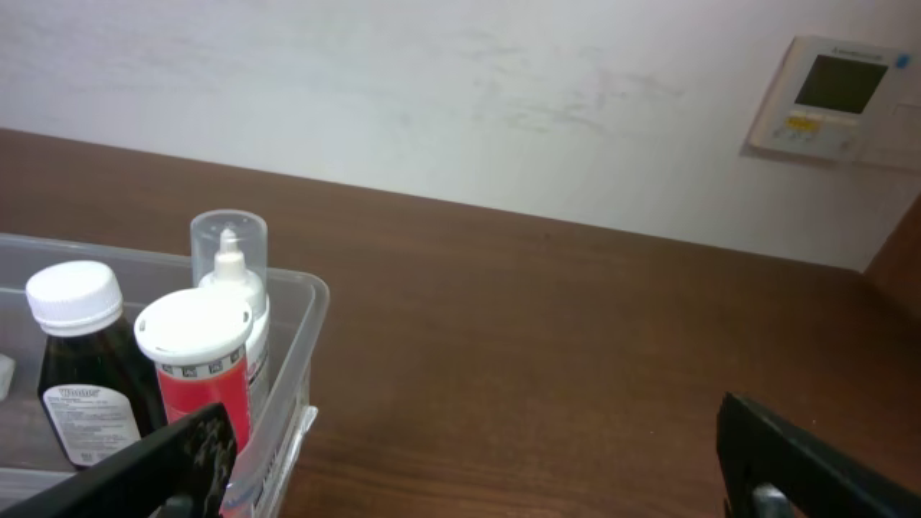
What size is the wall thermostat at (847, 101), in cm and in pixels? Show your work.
Physical size ≈ 13.6 cm
Endpoints: (771, 89), (891, 109)
Apparent size = √((891 - 771)² + (109 - 89)²) = 122 px
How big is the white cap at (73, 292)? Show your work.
Physical size ≈ 3.3 cm
Endpoints: (66, 262), (84, 335)
Apparent size = √((84 - 66)² + (335 - 262)²) = 75 px
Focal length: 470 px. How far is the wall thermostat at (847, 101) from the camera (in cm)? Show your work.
Depth = focal length × physical size / apparent size = 470 × 13.6 / 122 = 52.4 cm
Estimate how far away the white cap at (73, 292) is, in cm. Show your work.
Depth = focal length × physical size / apparent size = 470 × 3.3 / 75 = 20.7 cm
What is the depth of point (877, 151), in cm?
54.5
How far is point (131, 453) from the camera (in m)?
0.068
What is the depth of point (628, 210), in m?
0.614
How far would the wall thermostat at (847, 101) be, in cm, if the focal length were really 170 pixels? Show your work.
Depth = focal length × physical size / apparent size = 170 × 13.6 / 122 = 19.0 cm
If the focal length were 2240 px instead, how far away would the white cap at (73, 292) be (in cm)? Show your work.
Depth = focal length × physical size / apparent size = 2240 × 3.3 / 75 = 98.6 cm
